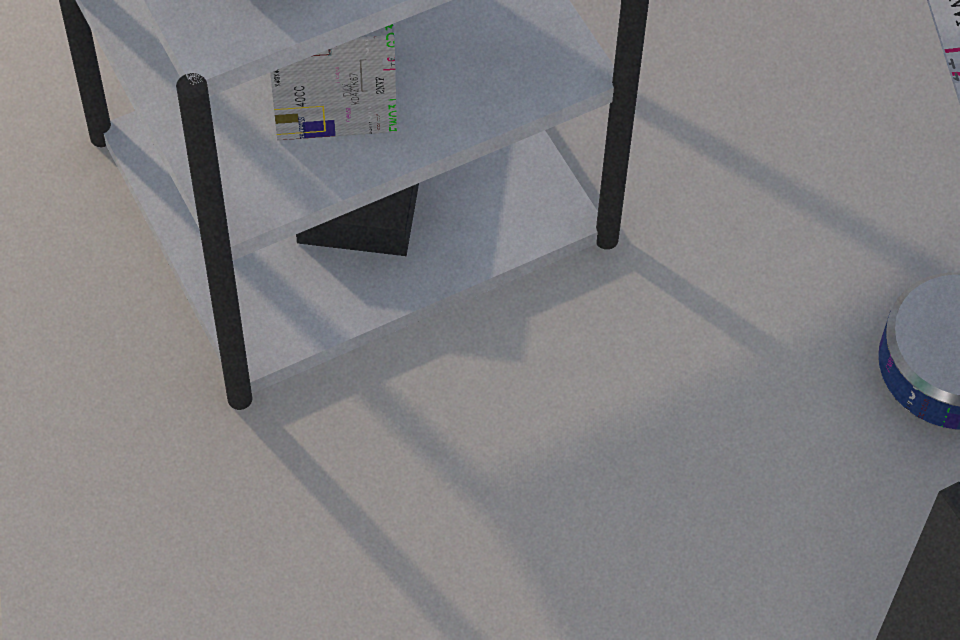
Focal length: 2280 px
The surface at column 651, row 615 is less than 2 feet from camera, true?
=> No.
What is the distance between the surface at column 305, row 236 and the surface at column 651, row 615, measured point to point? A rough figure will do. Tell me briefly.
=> Roughly 1 foot in a straight line.
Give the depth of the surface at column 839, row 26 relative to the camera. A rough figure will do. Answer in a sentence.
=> That's 5 feet.
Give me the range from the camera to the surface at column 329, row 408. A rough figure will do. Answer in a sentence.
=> It's 4 feet away.
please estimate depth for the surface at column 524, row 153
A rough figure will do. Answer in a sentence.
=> I'd estimate 4 feet.
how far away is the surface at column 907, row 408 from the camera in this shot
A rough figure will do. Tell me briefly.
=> Maybe 4 feet.
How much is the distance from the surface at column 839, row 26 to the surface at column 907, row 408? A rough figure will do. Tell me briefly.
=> Close to 1 foot.
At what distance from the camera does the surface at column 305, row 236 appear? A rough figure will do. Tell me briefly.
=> About 4 feet.
